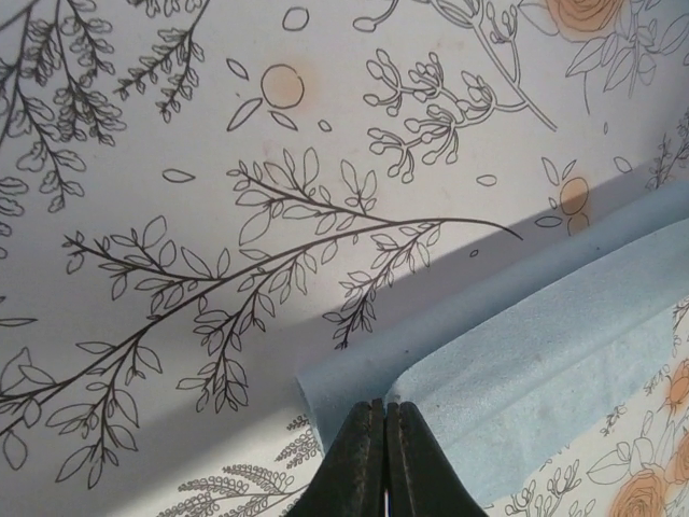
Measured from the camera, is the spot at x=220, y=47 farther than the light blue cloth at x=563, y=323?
no
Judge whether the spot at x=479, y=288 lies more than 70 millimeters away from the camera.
yes
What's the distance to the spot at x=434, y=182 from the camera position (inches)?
~4.5 inches
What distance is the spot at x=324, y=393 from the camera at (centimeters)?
~10.8 centimeters
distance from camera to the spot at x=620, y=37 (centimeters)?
~13.5 centimeters
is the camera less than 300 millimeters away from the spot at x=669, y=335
yes
